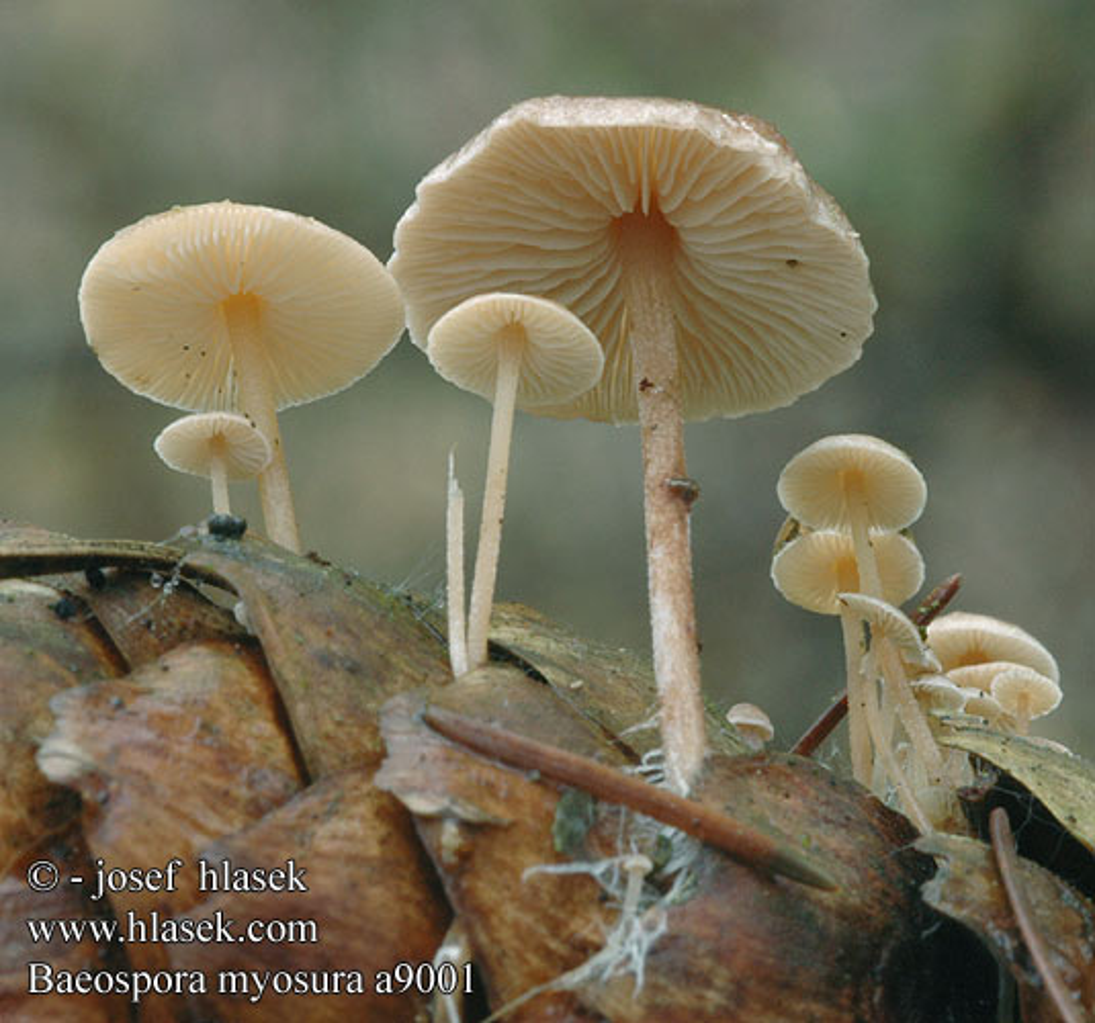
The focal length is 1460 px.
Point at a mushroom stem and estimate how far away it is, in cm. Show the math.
Position in the image: (666, 494)
Opposite edges: (641, 215), (686, 792)
Size in pixels = √((686 - 641)² + (792 - 215)²) = 579 px
Physical size ≈ 2.5 cm
Distance = focal length × physical size / size in pixels = 1460 × 2.5 / 579 = 6.3 cm
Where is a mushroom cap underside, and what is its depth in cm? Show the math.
Position in the image: (220, 267)
Opposite edges: (80, 299), (400, 307)
Size in pixels = √((400 - 80)² + (307 - 299)²) = 320 px
Physical size ≈ 1.6 cm
Distance = focal length × physical size / size in pixels = 1460 × 1.6 / 320 = 7.3 cm
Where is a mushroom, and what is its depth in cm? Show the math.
Position in the image: (653, 293)
Opposite edges: (586, 103), (696, 772)
Size in pixels = √((696 - 586)² + (772 - 103)²) = 678 px
Physical size ≈ 3.2 cm
Distance = focal length × physical size / size in pixels = 1460 × 3.2 / 678 = 6.9 cm
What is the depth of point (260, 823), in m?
0.047
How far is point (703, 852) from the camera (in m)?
0.050
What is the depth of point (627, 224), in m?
0.071
